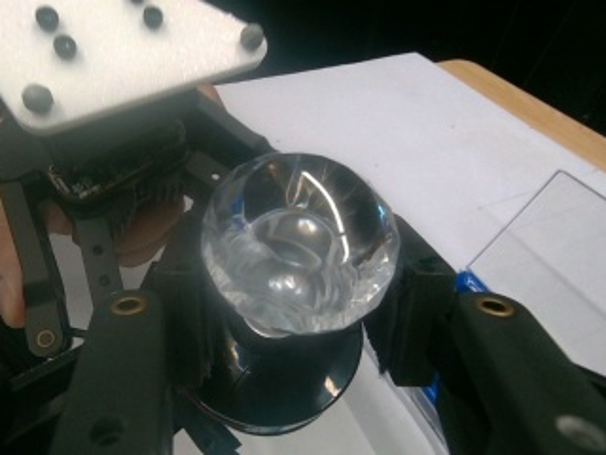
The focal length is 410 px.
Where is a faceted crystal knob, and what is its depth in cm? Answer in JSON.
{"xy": [300, 236], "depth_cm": 9.0}
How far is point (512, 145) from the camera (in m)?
0.41
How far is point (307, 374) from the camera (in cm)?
9.9
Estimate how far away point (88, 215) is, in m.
0.14
